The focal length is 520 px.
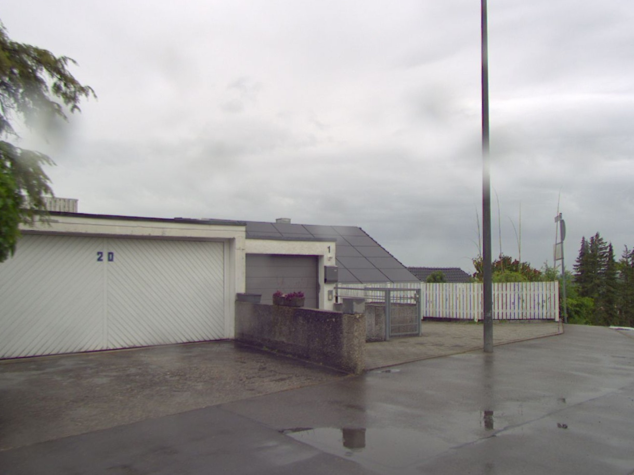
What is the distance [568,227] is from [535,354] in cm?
779

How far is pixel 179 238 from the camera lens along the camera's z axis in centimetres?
1006

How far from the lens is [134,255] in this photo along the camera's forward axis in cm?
948

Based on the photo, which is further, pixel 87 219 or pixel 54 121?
pixel 87 219

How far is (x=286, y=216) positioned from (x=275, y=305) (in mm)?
15588

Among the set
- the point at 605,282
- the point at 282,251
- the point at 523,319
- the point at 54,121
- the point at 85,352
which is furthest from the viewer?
the point at 605,282

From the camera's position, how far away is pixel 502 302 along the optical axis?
14715mm

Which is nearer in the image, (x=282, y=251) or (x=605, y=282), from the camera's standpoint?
(x=282, y=251)

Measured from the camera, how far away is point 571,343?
970 centimetres

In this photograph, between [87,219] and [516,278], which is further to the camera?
[516,278]

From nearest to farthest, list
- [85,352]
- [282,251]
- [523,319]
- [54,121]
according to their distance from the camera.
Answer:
[54,121]
[85,352]
[282,251]
[523,319]

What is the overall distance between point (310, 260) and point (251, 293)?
6.12ft

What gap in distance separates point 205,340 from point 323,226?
49.6 feet

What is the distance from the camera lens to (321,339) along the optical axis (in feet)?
26.4

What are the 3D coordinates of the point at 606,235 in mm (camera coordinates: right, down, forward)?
(39012, -217, 73136)

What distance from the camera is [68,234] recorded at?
8.69 metres

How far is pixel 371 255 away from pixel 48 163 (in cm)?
1971

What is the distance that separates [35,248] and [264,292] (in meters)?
5.26

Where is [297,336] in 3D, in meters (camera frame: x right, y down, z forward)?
(-0.34, 1.61, 8.61)

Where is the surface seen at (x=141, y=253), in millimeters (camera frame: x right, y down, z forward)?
(-3333, 301, 9564)

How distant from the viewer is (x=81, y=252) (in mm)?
8822

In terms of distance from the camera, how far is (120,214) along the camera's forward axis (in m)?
9.06

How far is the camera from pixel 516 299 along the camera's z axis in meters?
15.3
